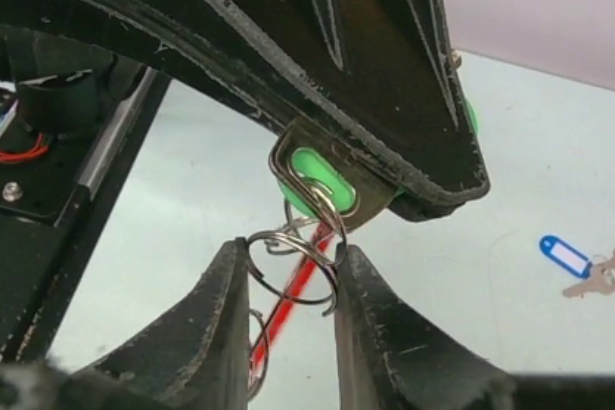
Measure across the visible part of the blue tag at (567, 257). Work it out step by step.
True size ≈ 4.7 cm
Edges: (540, 239), (589, 272)
Size in the image = √((589 − 540)² + (272 − 239)²) = 59 px
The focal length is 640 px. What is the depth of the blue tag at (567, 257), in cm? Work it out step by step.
Depth = focal length × true size ÷ size in the image = 640 × 4.7 ÷ 59 = 51.0 cm
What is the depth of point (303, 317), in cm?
9.7
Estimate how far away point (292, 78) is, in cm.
11.5
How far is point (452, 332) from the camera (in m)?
0.470
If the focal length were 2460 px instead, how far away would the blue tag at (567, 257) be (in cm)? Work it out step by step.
Depth = focal length × true size ÷ size in the image = 2460 × 4.7 ÷ 59 = 196.0 cm
